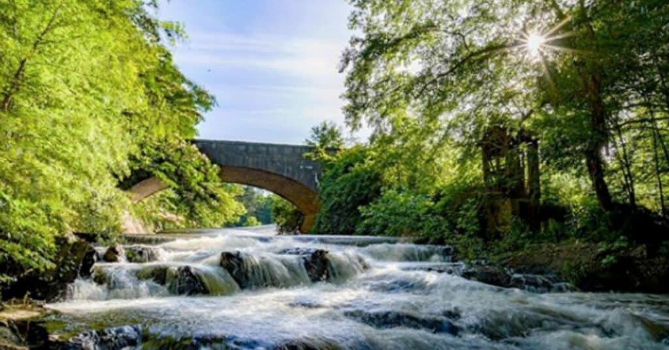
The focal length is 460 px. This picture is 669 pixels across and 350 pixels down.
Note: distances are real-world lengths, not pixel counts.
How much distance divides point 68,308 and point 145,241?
12.2 ft

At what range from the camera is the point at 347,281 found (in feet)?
20.9

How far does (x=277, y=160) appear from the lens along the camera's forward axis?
1511 centimetres

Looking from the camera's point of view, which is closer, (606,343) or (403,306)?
(606,343)

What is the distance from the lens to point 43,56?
3492 mm

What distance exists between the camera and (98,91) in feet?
13.8

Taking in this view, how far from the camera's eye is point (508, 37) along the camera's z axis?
22.6 feet

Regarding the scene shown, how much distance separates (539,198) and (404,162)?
2533mm

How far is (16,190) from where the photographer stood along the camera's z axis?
3527 mm

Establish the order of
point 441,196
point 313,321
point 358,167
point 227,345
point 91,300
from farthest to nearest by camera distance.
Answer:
point 358,167, point 441,196, point 91,300, point 313,321, point 227,345

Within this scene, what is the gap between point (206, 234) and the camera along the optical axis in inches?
489

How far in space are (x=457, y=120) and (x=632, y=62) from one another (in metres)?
2.94

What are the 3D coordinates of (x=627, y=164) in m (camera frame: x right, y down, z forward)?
(3.78, -0.13, 5.92)

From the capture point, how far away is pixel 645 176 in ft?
19.6

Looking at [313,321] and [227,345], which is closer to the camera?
[227,345]

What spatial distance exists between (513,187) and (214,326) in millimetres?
6075

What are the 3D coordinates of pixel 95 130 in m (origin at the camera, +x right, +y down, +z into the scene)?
(-2.09, -0.39, 4.01)

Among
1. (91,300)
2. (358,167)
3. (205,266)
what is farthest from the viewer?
(358,167)

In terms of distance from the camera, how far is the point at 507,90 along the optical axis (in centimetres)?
727

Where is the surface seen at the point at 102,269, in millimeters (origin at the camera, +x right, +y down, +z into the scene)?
(-2676, 1091, 5305)

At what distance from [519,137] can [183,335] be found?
6359 millimetres

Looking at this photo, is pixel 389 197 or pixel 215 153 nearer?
pixel 389 197

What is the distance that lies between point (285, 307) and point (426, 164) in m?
4.12
